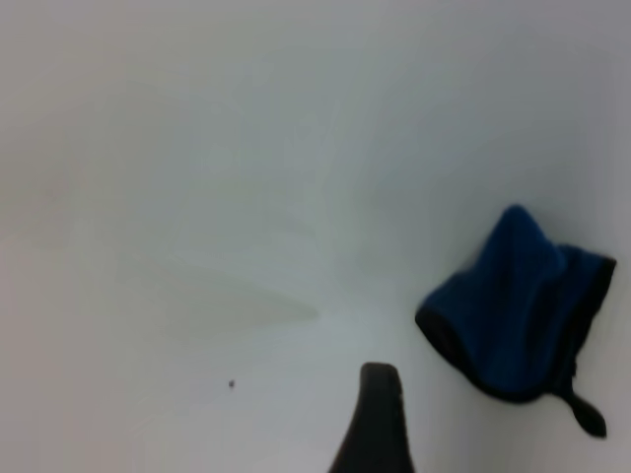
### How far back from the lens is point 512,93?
0.39 m

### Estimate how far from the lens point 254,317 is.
0.41 m

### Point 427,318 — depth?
0.39 m

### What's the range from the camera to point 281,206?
0.41 m

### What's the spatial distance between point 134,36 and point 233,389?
0.25 m

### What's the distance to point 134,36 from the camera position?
0.41 m

